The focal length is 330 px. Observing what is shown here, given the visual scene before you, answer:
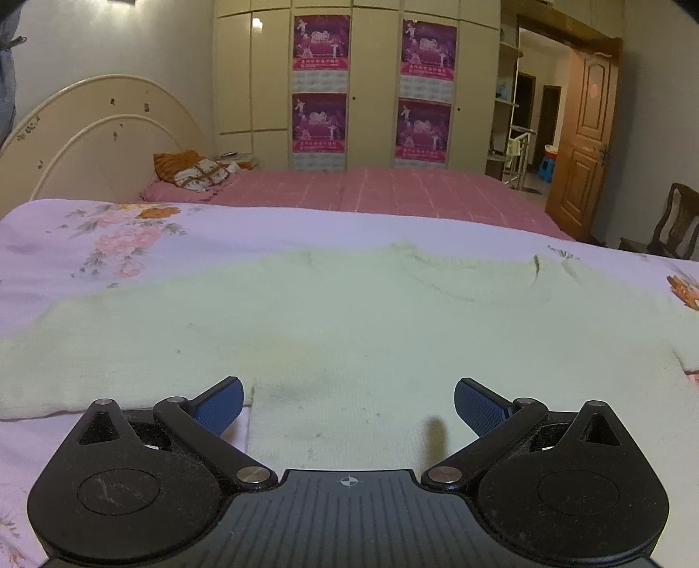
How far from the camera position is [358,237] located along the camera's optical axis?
0.326 metres

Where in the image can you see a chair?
[673, 219]

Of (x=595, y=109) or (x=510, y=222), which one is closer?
(x=510, y=222)

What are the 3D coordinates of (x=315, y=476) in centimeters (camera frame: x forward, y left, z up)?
(6.2, 0.7, -3.6)

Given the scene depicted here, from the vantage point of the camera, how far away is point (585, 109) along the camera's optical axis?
2.017 m

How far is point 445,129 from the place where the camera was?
2.077 metres

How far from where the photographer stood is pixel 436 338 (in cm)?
21.8

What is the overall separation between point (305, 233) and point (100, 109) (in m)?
1.270

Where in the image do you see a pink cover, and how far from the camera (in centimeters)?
(393,192), 133.9 centimeters

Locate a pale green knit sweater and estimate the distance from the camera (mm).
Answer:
(350, 323), 223 mm

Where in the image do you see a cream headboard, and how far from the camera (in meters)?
[96, 140], 0.866 meters

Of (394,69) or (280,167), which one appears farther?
(280,167)

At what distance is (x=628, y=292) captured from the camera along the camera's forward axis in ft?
0.933

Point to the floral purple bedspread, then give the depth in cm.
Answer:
(131, 232), 30.0 cm

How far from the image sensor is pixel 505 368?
199 millimetres

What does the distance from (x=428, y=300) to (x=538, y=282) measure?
5.05 inches

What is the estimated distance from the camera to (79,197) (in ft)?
2.767

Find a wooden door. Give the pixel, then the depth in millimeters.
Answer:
(586,144), 2134 millimeters

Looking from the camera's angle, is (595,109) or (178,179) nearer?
(178,179)

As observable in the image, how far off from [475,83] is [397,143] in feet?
2.525

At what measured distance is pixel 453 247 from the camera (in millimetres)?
328

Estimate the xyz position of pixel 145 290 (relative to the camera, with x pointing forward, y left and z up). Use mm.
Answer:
(238, 172, 11)

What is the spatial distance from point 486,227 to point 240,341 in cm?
31.8
